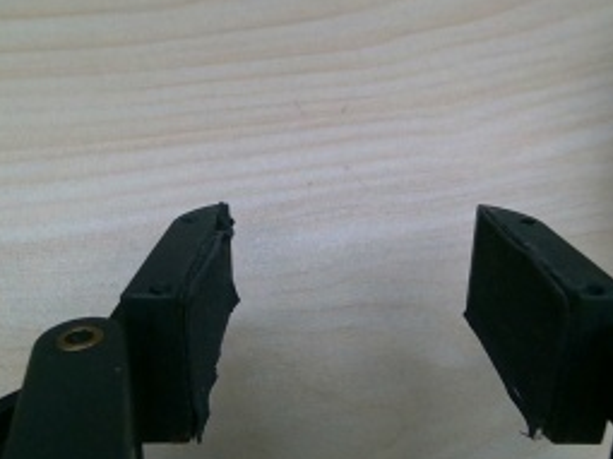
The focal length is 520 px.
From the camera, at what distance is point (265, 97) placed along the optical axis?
152mm

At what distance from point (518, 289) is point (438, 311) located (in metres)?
0.04

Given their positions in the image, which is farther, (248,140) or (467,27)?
(467,27)

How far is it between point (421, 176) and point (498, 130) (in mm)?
30

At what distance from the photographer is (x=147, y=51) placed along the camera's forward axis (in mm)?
158

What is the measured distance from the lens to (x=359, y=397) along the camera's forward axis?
0.12 meters

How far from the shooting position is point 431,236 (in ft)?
0.44

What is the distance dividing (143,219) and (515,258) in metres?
0.09

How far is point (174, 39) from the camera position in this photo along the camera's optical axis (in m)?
0.16

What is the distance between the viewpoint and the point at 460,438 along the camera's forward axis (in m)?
0.11

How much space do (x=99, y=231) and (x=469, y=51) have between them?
124mm

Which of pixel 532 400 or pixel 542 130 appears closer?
pixel 532 400

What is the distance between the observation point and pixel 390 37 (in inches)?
6.52

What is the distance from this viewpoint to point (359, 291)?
0.13 m

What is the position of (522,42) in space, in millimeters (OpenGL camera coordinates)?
(71, 61, -168)

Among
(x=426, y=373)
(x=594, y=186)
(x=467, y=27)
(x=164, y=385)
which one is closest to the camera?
(x=164, y=385)

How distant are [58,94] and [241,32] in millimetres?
58

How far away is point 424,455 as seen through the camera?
0.367 feet

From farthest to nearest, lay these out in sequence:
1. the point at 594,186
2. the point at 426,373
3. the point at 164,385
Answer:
the point at 594,186 > the point at 426,373 > the point at 164,385

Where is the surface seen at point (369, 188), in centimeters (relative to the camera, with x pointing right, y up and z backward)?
(1.7, 1.1, -14.0)

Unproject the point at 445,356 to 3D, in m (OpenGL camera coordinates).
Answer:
(0.032, -0.030, -0.121)

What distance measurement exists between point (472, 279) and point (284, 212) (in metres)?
0.05
